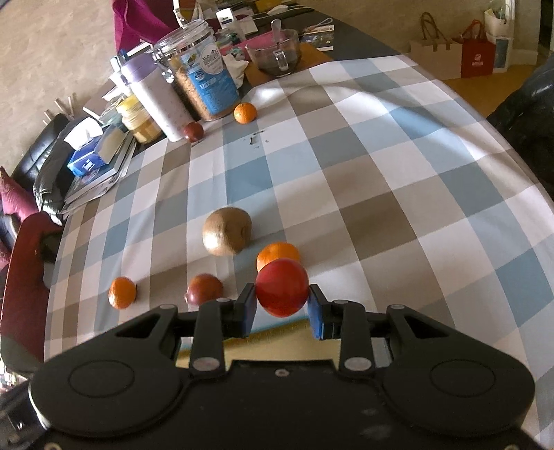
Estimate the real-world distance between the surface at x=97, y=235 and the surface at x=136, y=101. Straight line: 0.281 m.
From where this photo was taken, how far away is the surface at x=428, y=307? About 0.196 m from the camera.
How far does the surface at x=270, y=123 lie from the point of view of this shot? 0.390 m.
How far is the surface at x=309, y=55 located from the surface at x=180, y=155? That's roughly 0.332 m.
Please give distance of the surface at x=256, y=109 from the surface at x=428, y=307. Straight line: 0.402 m.
